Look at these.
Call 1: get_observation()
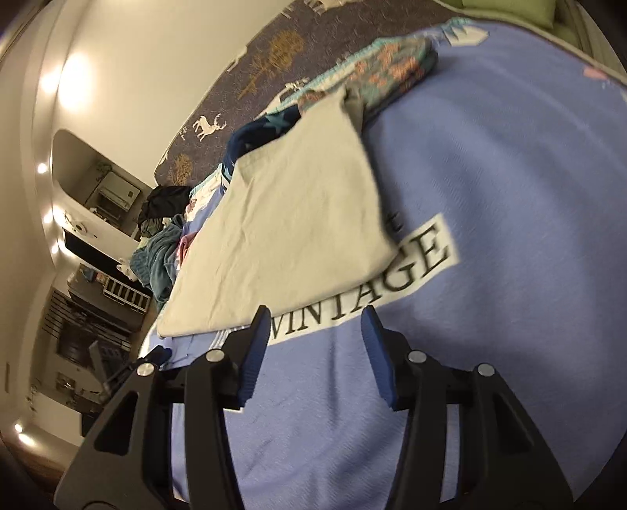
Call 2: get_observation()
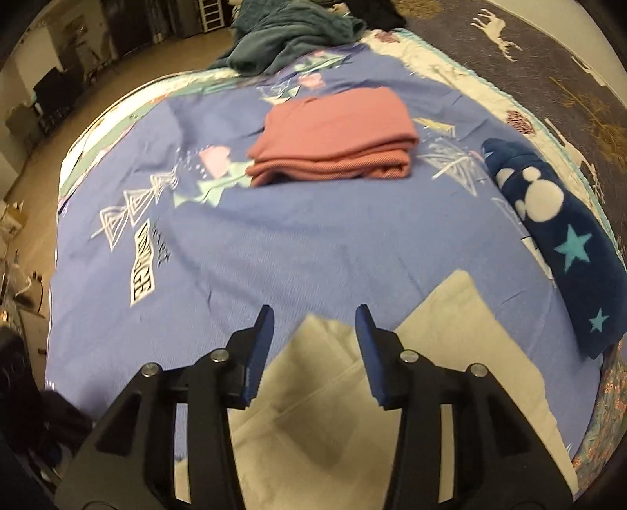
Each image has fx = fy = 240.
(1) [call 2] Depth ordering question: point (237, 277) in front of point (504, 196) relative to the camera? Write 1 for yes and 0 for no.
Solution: 1
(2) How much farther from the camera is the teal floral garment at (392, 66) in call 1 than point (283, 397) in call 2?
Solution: 4.6 in
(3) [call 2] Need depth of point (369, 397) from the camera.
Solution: about 4.8 in
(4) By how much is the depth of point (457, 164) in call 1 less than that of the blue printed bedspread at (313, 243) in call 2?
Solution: 1.8 in
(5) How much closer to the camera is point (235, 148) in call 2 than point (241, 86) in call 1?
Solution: 24.9 in
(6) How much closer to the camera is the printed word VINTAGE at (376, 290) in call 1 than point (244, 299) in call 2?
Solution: 0.9 in
